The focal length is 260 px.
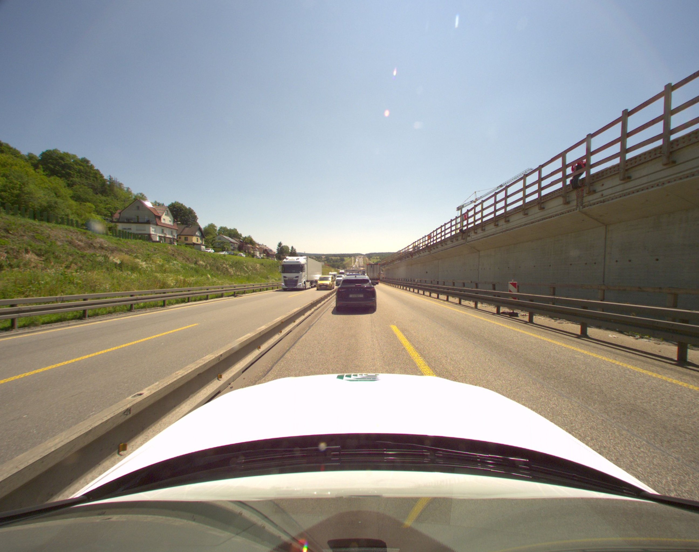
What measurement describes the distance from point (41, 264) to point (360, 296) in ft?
60.7

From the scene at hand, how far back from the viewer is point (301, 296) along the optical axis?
2055 centimetres

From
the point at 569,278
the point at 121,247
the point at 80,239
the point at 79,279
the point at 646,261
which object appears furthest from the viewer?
the point at 121,247

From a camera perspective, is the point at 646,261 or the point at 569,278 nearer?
the point at 646,261

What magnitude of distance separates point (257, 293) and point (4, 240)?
49.2 feet

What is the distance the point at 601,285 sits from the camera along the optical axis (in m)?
9.95

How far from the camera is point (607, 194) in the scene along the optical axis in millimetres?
8684

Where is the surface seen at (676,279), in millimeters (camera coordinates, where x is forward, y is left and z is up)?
(7645, -9419, -144)

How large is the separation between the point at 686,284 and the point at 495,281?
24.0 feet

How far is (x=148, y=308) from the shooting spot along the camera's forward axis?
41.9ft

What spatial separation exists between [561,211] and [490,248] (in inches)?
303

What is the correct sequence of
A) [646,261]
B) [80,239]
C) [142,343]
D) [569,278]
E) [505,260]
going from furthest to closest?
[80,239]
[505,260]
[569,278]
[646,261]
[142,343]

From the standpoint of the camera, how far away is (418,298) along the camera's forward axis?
17686mm

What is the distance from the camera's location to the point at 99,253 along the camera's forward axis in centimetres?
1897

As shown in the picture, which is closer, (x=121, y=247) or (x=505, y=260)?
(x=505, y=260)

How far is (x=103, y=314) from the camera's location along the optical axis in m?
10.7

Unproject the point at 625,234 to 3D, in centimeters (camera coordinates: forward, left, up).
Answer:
(910, -944, 139)

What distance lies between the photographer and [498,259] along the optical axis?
1724 centimetres

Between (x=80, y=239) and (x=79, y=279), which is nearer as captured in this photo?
(x=79, y=279)

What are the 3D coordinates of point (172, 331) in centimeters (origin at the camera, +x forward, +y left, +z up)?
(752, 524, -161)

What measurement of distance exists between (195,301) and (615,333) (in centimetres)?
1955

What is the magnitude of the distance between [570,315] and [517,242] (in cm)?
975

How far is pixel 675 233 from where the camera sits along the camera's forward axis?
769cm
